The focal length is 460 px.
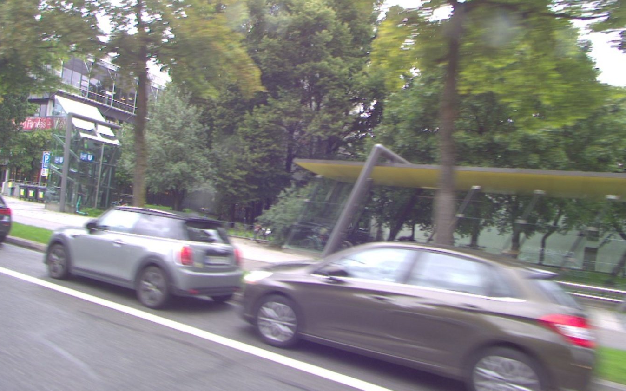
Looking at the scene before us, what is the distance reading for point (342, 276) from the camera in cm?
530

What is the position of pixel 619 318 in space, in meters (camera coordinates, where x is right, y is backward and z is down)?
(7.26, -10.95, 2.82)

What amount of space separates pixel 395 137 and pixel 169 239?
54.7 ft

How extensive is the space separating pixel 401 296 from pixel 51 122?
6289 centimetres

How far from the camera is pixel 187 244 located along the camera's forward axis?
6762 millimetres

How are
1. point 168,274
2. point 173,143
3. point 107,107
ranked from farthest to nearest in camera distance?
1. point 107,107
2. point 173,143
3. point 168,274

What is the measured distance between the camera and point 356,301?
16.6 feet

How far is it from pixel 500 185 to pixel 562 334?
12.5m

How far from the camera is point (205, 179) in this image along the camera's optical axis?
29293 mm

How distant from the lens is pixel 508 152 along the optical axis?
19792 millimetres

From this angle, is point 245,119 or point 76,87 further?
point 245,119

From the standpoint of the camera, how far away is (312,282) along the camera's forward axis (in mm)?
5393

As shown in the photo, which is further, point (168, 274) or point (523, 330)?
point (168, 274)

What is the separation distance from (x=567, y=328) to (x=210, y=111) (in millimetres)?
28596

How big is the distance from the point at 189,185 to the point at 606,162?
21.0 meters

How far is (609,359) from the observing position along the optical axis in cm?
675

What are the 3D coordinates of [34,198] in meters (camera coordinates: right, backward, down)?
(-22.58, -36.56, 0.22)

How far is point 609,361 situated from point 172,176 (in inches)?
883

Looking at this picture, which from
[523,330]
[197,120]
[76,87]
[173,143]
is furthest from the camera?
[197,120]

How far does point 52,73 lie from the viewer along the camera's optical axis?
55.4 ft

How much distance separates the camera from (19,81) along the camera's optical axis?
16011 mm

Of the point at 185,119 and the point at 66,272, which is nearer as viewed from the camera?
the point at 66,272

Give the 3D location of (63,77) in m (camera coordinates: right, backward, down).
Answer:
(-9.30, -17.05, -4.20)
